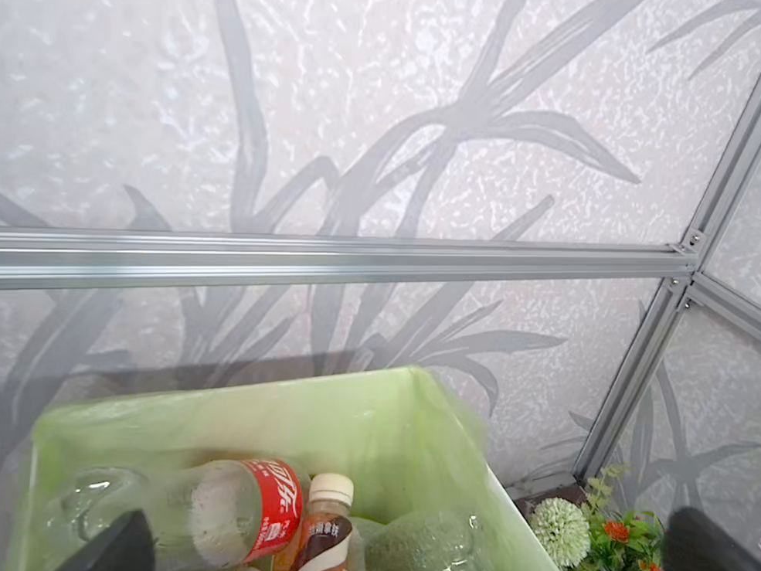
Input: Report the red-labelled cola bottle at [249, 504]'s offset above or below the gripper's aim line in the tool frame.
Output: 218 mm down
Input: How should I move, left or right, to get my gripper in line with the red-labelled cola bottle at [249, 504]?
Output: left
